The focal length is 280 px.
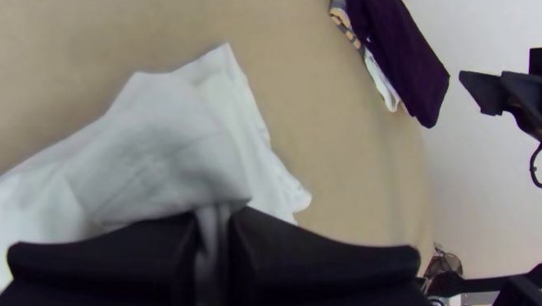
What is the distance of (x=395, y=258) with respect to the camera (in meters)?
0.047

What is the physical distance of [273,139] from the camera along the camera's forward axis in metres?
0.304

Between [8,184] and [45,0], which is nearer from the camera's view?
[8,184]

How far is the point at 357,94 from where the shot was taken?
0.441m

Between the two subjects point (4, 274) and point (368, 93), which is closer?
point (4, 274)

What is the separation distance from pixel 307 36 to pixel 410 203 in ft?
1.416

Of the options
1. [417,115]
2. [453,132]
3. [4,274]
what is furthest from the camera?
[453,132]

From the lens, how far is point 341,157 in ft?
1.278

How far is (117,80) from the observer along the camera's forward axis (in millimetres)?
197

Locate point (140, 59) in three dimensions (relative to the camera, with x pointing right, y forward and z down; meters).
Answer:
(-0.108, 0.211, -0.079)

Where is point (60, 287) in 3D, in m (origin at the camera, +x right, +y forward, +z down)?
(-0.034, 0.034, 0.024)

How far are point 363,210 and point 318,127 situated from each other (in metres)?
0.162

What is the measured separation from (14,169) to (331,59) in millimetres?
407

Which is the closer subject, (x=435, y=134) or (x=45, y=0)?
(x=45, y=0)

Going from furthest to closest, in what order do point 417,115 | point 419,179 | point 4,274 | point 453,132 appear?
point 453,132 → point 419,179 → point 417,115 → point 4,274

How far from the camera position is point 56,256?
0.114 ft

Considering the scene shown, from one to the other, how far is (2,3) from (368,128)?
508 mm

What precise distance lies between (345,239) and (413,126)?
374mm

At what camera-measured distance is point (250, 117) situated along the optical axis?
25.9 cm

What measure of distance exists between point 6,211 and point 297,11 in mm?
401

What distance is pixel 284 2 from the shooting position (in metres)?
0.347

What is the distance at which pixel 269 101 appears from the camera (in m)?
0.306

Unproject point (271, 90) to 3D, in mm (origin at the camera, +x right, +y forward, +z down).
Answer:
(1, 309, -69)
